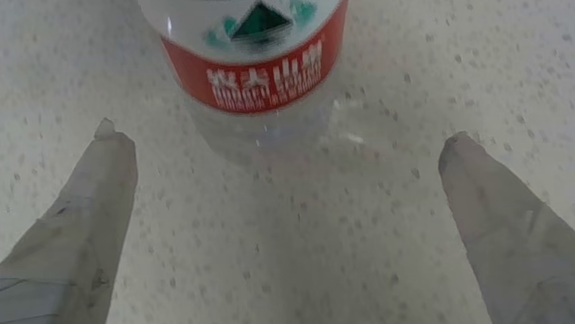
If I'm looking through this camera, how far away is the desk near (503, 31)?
About 22.6 cm
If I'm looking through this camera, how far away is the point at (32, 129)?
About 21.2 cm
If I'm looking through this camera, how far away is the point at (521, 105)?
About 21.3 cm
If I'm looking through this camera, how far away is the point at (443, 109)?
About 21.3 cm
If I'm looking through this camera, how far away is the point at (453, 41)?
About 22.4 cm
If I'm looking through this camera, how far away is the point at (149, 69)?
About 22.2 cm
